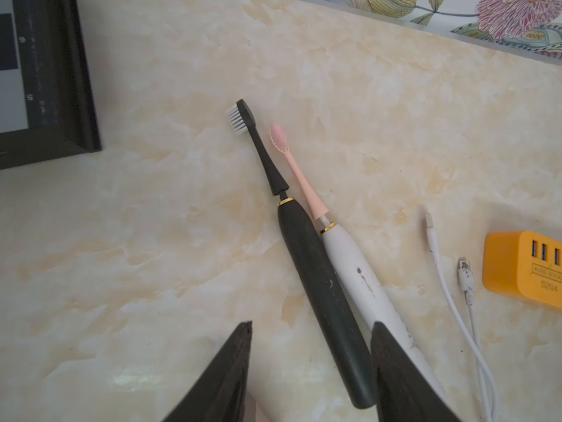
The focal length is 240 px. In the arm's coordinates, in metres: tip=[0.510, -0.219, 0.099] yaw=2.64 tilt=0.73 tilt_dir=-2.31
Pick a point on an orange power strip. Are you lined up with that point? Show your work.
Orange power strip: at (553, 274)
Where the gripper would land if lowered vertically: (288, 303)
Error right in the picture ≈ 0.203 m
Error up in the picture ≈ 0.018 m
Picture right, in the arm's axes = (cos(yaw), sin(yaw)) = (cos(2.64), sin(2.64)) = (-0.877, 0.481)
Picture up, in the arm's axes = (-sin(yaw), cos(yaw)) = (-0.481, -0.877)
Move = error right × picture right + error up × picture up = 0.203 × (-0.877, 0.481) + 0.018 × (-0.481, -0.877) = (-0.187, 0.082) m
Goal = tip + move = (0.510, -0.219) + (-0.187, 0.082) = (0.323, -0.137) m
Distance to move = √((-0.187)² + 0.082²) = 0.204 m
Lined up (within 0.02 m)? 0.204 ≥ 0.02, so no
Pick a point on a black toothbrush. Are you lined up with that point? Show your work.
Black toothbrush: at (314, 274)
Where the gripper would land if lowered vertically: (288, 303)
Error right in the picture ≈ 0.015 m
Error up in the picture ≈ 0.020 m
Picture right, in the arm's axes = (cos(yaw), sin(yaw)) = (cos(2.64), sin(2.64)) = (-0.877, 0.481)
Picture up, in the arm's axes = (-sin(yaw), cos(yaw)) = (-0.481, -0.877)
Move = error right × picture right + error up × picture up = 0.015 × (-0.877, 0.481) + 0.020 × (-0.481, -0.877) = (-0.023, -0.010) m
Goal = tip + move = (0.510, -0.219) + (-0.023, -0.010) = (0.487, -0.229) m
Distance to move = √((-0.023)² + (-0.010)²) = 0.025 m
Lined up (within 0.02 m)? 0.025 ≥ 0.02, so no
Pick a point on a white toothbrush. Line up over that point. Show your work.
White toothbrush: at (358, 277)
Where the gripper would land if lowered vertically: (288, 303)
Error right in the picture ≈ 0.046 m
Error up in the picture ≈ 0.017 m
Picture right, in the arm's axes = (cos(yaw), sin(yaw)) = (cos(2.64), sin(2.64)) = (-0.877, 0.481)
Picture up, in the arm's axes = (-sin(yaw), cos(yaw)) = (-0.481, -0.877)
Move = error right × picture right + error up × picture up = 0.046 × (-0.877, 0.481) + 0.017 × (-0.481, -0.877) = (-0.049, 0.007) m
Goal = tip + move = (0.510, -0.219) + (-0.049, 0.007) = (0.461, -0.212) m
Distance to move = √((-0.049)² + 0.007²) = 0.049 m
Lined up before the move (within 0.02 m)? 0.049 ≥ 0.02, so no
